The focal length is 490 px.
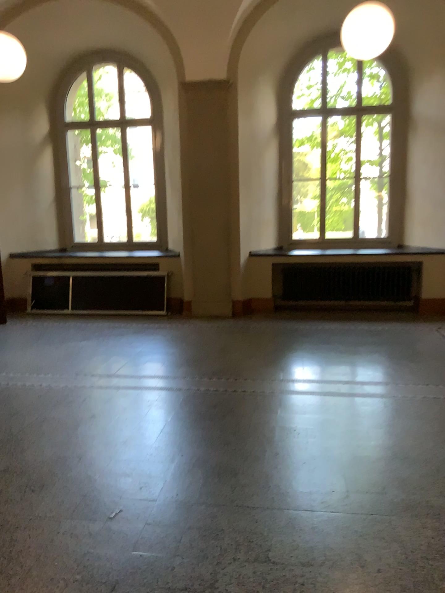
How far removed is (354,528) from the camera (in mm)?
2303

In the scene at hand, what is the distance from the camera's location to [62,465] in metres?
2.93

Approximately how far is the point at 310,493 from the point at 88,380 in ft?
8.22

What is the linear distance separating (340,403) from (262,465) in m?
1.15

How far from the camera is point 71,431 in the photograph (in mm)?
3404

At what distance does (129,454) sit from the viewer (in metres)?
3.06

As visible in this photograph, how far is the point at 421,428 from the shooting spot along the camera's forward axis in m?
3.32

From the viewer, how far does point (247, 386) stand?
4227 millimetres

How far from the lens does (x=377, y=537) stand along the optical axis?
2.24 meters

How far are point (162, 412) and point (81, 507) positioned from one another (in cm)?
124

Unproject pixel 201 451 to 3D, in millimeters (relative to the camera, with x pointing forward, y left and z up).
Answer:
(3082, 124, -1011)

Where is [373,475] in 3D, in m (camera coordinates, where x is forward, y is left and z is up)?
(2.76, -0.85, -1.03)

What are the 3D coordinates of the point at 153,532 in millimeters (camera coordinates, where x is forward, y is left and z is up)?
(2309, 321, -1138)

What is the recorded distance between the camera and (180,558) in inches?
84.3

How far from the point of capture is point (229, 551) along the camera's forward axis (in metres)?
2.18
